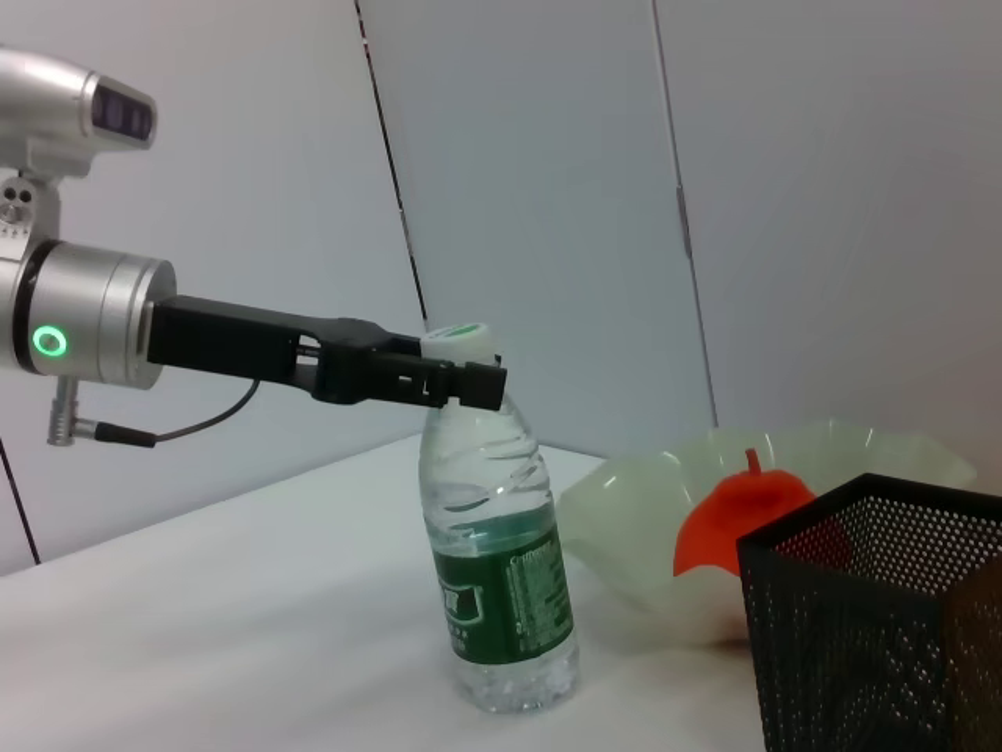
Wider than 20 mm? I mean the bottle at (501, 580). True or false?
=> True.
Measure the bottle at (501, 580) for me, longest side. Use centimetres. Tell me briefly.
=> The true length of the bottle at (501, 580), not its pixel size, is 14.3 cm.
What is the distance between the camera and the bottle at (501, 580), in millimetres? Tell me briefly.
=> The distance from the camera to the bottle at (501, 580) is 419 mm.
